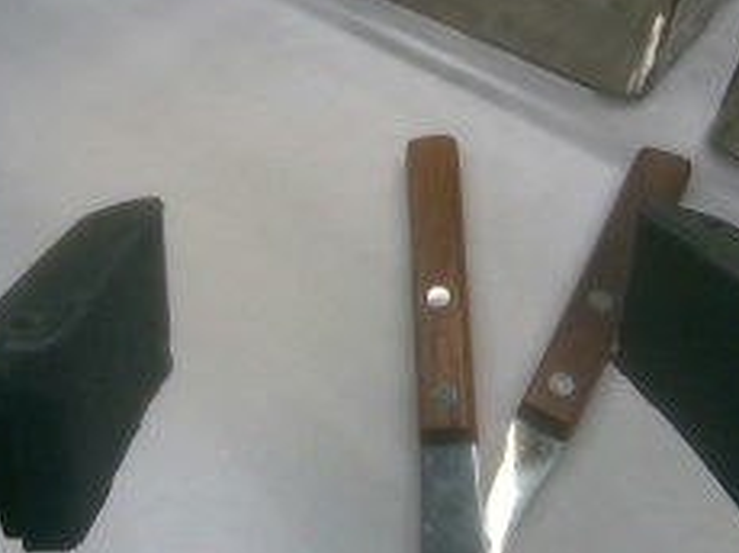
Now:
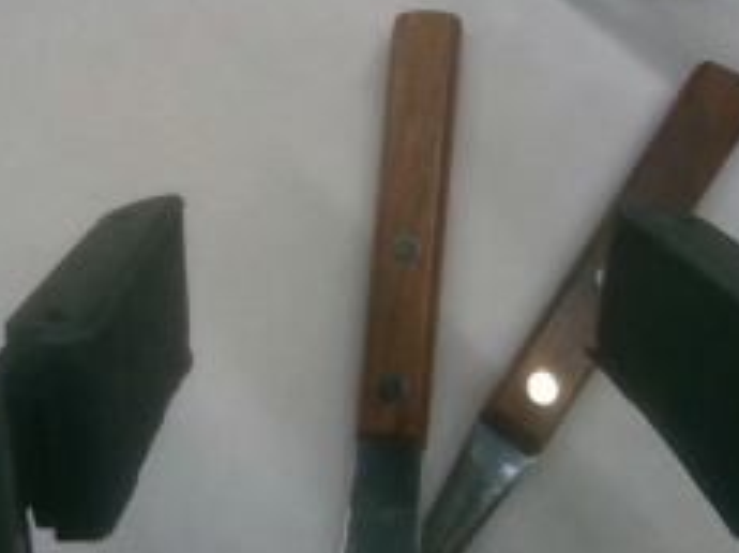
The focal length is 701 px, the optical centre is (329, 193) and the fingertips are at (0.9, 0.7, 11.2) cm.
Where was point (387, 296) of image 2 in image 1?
[428, 332]
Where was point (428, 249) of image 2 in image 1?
[456, 297]
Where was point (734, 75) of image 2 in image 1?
[666, 154]
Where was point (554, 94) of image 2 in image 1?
[534, 186]
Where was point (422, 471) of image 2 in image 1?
[476, 461]
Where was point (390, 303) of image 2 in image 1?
[431, 337]
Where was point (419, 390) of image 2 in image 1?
[465, 397]
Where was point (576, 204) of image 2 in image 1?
[565, 261]
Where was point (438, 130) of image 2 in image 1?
[451, 213]
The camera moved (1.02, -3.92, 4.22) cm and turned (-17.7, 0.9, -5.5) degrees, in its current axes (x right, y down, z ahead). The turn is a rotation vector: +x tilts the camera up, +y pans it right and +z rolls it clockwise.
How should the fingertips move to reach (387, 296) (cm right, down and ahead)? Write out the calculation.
In image 1: (428, 332)
Lens distortion: small
Corrected for the turn = (428, 332) rotated by (17.7, -0.9, 5.5) degrees = (412, 122)
Disparity in y = 122 - 296 = -174 px
Pixels from centre = 122 - 193 = -71 px
Depth = (focal length · move down - pixels from centre · move ahead) / disparity = (701 · (-3.92) - (-71) · 4.22) / (-174) = (-2747.92 - (-299.62)) / (-174) = -2448.3 / (-174) = 14.1 cm
Right of the camera = (x - centre x) · depth / focal length = (387 - 329) · 14.1 / 701 = 1.2 cm
Down from the camera = (y - centre y) · depth / focal length = (296 - 193) · 14.1 / 701 = 2.1 cm
Offset = (right, down, depth) - fingertips = (1.2, 2.1, 14.1) - (0.9, 0.7, 11.2) = (0.3, 1.4, 2.9) cm
Would closing now pinch that exact spot? no
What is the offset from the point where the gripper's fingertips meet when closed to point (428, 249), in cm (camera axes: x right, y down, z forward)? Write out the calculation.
In image 1: (456, 297)
Lens distortion: small
Corrected for the turn = (456, 297) rotated by (17.7, -0.9, 5.5) degrees = (444, 90)
Disparity in y = 90 - 249 = -159 px
Pixels from centre = 90 - 193 = -103 px
Depth = (focal length · move down - pixels from centre · move ahead) / disparity = (701 · (-3.92) - (-103) · 4.22) / (-159) = (-2747.92 - (-434.66)) / (-159) = -2313.26 / (-159) = 14.5 cm
Right of the camera = (x - centre x) · depth / focal length = (428 - 329) · 14.5 / 701 = 2.0 cm
Down from the camera = (y - centre y) · depth / focal length = (249 - 193) · 14.5 / 701 = 1.2 cm
Offset = (right, down, depth) - fingertips = (2.0, 1.2, 14.5) - (0.9, 0.7, 11.2) = (1.1, 0.5, 3.3) cm
Would closing now pinch that exact spot? no
